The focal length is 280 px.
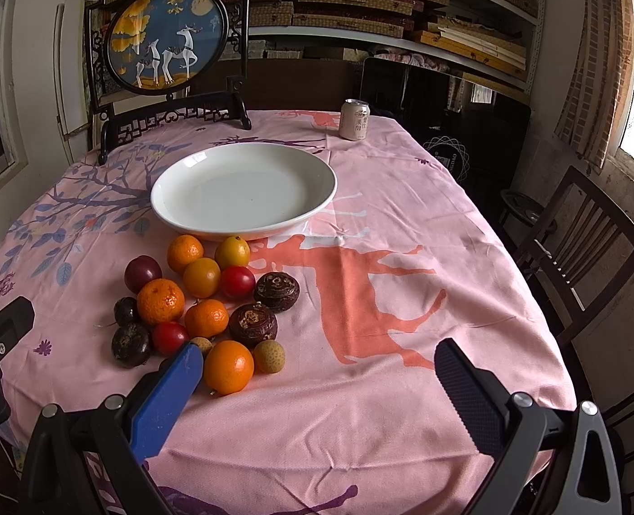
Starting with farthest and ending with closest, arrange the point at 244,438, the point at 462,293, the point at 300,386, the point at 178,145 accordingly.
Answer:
1. the point at 178,145
2. the point at 462,293
3. the point at 300,386
4. the point at 244,438

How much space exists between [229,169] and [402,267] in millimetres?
312

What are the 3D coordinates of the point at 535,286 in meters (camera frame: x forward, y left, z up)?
(1.033, -1.051, -0.133)

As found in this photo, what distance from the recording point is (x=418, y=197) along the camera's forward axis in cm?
41.4

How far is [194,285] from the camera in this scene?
236 millimetres

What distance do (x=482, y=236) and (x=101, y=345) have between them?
0.47m

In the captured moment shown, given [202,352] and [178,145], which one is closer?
[202,352]

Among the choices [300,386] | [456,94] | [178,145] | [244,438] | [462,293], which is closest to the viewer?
[244,438]

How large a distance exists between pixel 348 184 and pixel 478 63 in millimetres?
1348

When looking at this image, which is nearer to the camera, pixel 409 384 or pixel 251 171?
pixel 409 384

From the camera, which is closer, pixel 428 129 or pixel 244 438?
pixel 244 438

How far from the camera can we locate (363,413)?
176 millimetres

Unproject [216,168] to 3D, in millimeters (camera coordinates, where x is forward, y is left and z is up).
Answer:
(421, 165, 146)

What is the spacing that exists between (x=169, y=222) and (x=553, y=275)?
0.89 meters

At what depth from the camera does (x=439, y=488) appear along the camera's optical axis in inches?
5.17

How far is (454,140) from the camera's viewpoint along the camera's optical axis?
1192mm

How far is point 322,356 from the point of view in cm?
21.9

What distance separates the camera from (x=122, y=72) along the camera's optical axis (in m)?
0.42

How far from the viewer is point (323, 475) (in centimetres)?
14.2

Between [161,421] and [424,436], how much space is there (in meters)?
0.18

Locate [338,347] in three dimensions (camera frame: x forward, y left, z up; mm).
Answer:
(226, -18, -76)

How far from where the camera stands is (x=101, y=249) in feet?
0.93

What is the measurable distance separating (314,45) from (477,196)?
3.962ft
